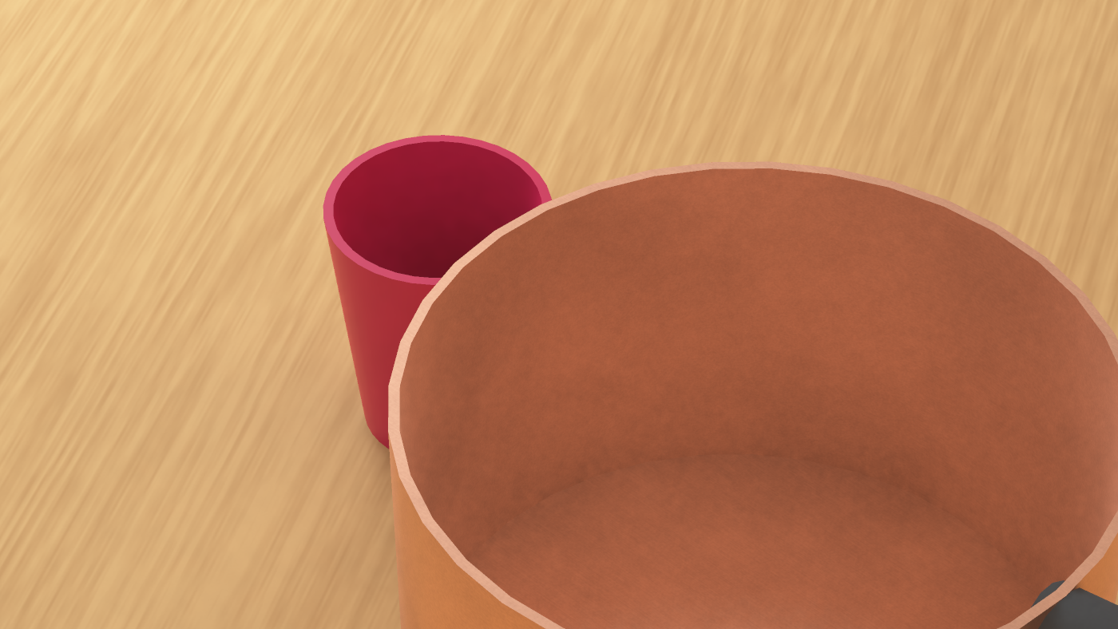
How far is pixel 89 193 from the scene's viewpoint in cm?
120.7

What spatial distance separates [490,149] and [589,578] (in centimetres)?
13.2

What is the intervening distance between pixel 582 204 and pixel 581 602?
0.120 metres

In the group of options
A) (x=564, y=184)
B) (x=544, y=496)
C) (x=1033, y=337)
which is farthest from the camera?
(x=564, y=184)

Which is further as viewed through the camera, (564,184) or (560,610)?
(564,184)

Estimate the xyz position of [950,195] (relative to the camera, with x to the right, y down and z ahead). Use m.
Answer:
(0.129, -0.039, 1.211)

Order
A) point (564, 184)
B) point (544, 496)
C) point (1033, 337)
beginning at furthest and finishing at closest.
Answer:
1. point (564, 184)
2. point (544, 496)
3. point (1033, 337)

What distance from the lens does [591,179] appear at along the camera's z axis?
1.216 m

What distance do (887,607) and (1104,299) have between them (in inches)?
6.29

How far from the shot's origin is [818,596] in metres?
1.071

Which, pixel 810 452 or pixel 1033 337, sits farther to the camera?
pixel 810 452

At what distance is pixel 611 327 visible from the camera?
3.511 ft

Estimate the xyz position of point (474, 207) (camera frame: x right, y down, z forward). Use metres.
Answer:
(-0.026, -0.032, 1.112)

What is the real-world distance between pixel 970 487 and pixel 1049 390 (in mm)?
62

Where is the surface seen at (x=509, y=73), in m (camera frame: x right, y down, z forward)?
(-0.017, -0.082, 1.256)

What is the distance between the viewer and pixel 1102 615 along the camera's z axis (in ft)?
2.995

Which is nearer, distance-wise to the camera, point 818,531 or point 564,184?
point 818,531

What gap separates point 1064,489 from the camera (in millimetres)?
1038

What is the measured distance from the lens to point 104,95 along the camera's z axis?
1245 millimetres

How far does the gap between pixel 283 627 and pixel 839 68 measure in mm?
316

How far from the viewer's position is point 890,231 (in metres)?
1.046

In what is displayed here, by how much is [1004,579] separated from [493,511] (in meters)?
0.151

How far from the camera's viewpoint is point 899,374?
1.077 m
